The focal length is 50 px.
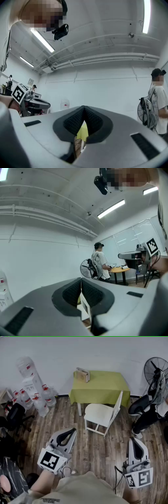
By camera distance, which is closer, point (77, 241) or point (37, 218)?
point (37, 218)

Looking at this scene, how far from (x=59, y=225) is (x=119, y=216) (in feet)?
10.652

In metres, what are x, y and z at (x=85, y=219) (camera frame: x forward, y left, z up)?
(2.827, -0.125, 1.992)

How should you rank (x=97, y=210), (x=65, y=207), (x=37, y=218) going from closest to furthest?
(x=37, y=218)
(x=65, y=207)
(x=97, y=210)

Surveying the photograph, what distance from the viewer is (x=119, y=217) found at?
2.297 m

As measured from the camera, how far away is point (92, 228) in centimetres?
349.6

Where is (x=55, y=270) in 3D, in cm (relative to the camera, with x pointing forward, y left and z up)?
(139.0, 85.9, -59.0)

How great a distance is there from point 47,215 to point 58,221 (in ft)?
1.414

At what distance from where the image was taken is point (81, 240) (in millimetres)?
2798

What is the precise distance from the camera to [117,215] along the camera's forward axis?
93.28 inches

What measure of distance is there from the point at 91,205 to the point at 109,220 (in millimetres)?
1414

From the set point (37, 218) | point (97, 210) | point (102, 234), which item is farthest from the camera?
point (102, 234)

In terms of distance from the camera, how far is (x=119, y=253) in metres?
2.376

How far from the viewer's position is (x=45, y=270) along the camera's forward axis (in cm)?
117.9

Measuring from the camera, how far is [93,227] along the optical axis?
3470 millimetres

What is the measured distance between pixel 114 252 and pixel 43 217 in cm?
338.6

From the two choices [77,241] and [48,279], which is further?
[77,241]

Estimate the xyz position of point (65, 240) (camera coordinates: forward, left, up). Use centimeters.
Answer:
(200.9, 75.4, 46.6)

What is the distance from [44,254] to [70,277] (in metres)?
1.177

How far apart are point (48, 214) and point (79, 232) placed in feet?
6.466

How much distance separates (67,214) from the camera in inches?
88.71

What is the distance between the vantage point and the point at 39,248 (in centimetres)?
121.4
